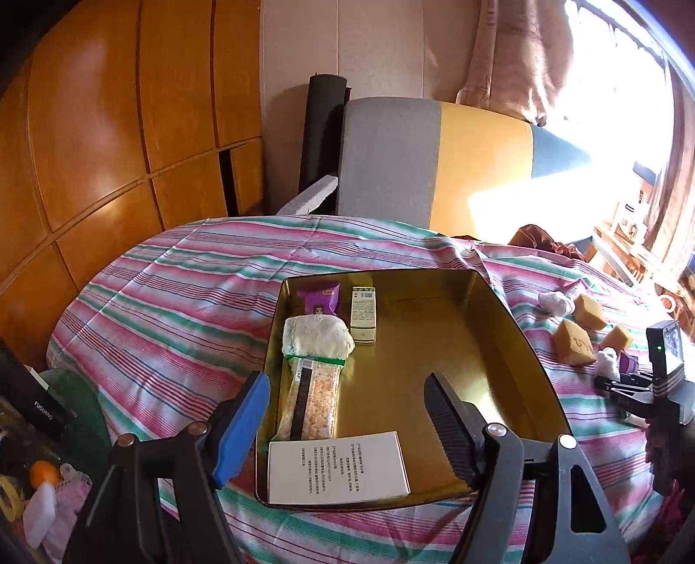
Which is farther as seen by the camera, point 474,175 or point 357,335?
point 474,175

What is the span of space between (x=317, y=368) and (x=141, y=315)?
1.080 ft

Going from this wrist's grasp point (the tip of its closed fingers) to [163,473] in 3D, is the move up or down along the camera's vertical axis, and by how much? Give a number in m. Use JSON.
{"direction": "down", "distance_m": 0.019}

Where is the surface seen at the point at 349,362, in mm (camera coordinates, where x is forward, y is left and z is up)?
(302, -4, -68)

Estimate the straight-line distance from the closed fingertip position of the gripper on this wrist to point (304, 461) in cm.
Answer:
8.8

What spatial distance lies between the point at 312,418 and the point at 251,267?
320 millimetres

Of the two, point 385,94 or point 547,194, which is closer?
point 547,194

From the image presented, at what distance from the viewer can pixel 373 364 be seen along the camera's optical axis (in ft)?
0.98

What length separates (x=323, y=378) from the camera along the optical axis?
256 millimetres

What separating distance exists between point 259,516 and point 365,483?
10.8 centimetres

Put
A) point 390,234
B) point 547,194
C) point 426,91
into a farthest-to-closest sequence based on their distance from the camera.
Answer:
point 426,91 > point 547,194 > point 390,234

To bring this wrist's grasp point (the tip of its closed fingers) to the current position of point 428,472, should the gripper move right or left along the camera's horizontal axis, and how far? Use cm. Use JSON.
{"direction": "right", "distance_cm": 7.6}

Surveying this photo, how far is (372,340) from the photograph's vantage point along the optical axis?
0.32 m

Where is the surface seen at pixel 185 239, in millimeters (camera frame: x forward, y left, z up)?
(569, 401, 162)

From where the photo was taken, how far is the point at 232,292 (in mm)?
406

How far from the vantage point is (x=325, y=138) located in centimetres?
96.8

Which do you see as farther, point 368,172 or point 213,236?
point 368,172

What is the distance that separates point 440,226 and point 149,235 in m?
1.05

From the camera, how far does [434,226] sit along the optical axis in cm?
96.7

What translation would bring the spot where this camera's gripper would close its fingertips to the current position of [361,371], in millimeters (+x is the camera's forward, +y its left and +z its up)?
(163, -18, -41)

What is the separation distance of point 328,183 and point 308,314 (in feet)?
2.43

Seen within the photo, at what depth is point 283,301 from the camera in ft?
1.07

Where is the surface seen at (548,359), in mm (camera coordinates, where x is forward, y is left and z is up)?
(284, -280, -77)

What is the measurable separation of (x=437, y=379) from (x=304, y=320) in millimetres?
212

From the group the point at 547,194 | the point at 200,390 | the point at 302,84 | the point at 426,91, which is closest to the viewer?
the point at 200,390

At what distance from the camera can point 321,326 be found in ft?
0.94

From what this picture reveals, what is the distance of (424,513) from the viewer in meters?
0.17
